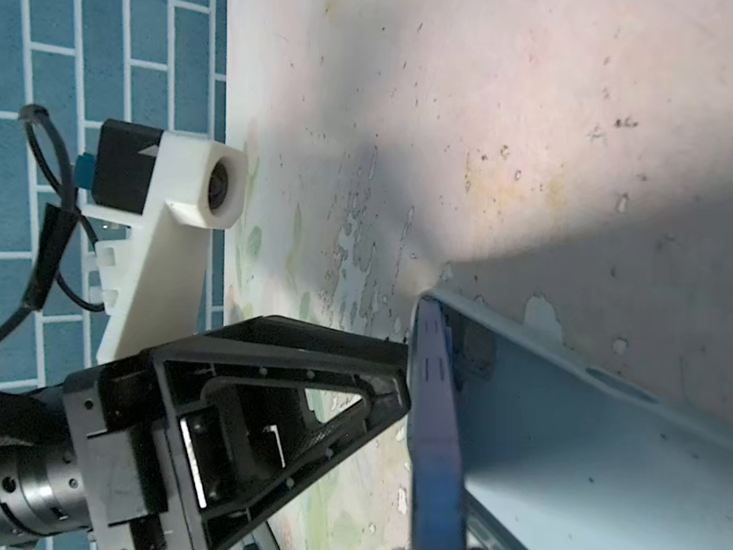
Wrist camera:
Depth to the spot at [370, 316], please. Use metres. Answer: Approximately 0.278 m
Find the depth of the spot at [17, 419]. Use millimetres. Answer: Approximately 191 mm
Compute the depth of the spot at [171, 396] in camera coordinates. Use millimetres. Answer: Approximately 167 mm
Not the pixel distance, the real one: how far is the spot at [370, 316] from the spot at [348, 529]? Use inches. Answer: Approximately 4.8 in
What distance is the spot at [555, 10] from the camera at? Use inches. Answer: Approximately 6.1 in
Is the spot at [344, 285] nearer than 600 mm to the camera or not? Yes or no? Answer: Yes
